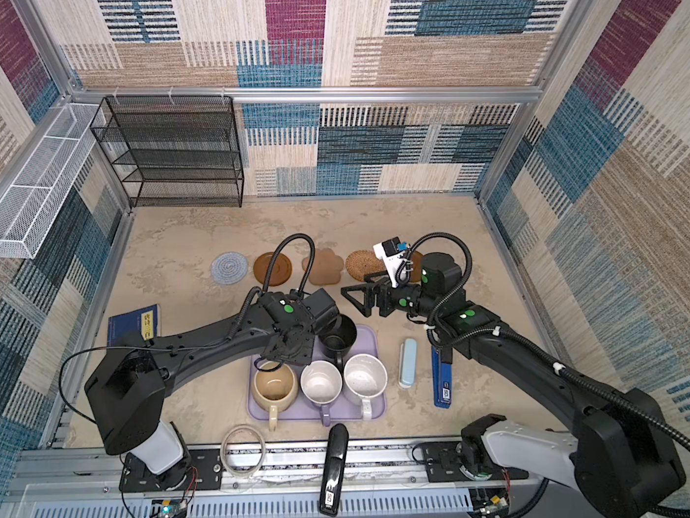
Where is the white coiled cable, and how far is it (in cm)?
(236, 426), 78.8 cm
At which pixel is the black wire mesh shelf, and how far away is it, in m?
(166, 151), 1.121 m
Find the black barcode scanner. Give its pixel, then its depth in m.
(337, 443), 0.729 m
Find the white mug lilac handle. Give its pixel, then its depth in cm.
(321, 381), 83.6 cm
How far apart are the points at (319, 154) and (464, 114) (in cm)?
41.9
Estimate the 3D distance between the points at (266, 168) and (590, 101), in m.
0.82
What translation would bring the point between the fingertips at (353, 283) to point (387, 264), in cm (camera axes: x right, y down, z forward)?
5.3, -4.9, -7.9
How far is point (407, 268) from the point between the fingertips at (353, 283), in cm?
13.2
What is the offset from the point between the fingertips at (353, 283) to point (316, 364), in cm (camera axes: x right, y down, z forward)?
-8.0, 17.2, -0.7
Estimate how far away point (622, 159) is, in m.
0.74
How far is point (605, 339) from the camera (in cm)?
79.4
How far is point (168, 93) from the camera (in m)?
0.93
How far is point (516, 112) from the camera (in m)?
1.03
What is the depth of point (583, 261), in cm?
85.0
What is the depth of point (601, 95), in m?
0.78
